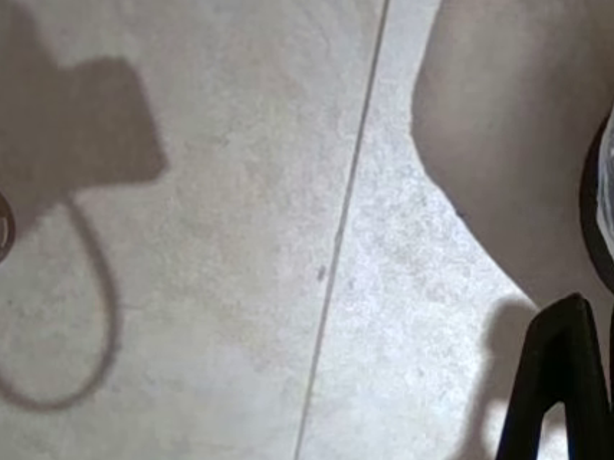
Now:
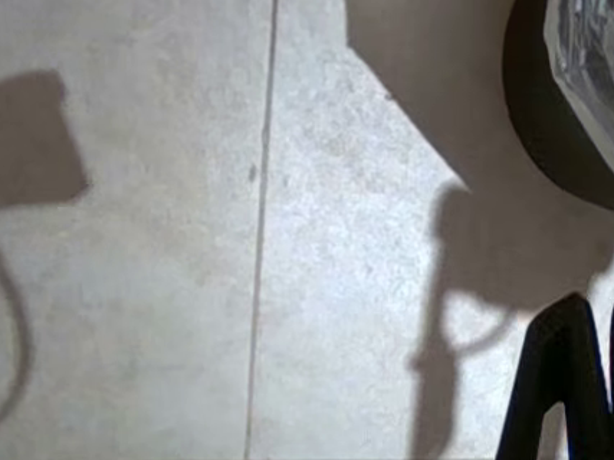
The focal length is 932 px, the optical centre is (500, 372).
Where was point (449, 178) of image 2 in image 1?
[507, 294]
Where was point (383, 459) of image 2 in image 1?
out of view
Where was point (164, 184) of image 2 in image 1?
[238, 275]
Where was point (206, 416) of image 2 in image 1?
out of view
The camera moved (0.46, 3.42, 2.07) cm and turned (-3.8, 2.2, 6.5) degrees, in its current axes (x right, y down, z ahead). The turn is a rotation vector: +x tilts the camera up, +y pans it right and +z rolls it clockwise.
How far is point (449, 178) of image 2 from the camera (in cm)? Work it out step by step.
In image 1: (507, 294)
Lens distortion: small
Corrected for the turn = (507, 294) rotated by (3.8, -2.2, -6.5) degrees = (459, 233)
Shift in y = 233 − 178 = 55 px
Pixels from centre = 233 − 372 = -139 px
Depth = (focal length × move down − pixels from centre × move ahead) ÷ shift = (932 × 3.42 − (-139) × 2.07) ÷ 55 = (3187.44 − (-287.73)) ÷ 55 = 3475.17 ÷ 55 = 63.2 cm
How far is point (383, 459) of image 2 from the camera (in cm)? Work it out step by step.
In image 1: out of view, so can't triangulate
Estimated depth ≈ 67.4 cm
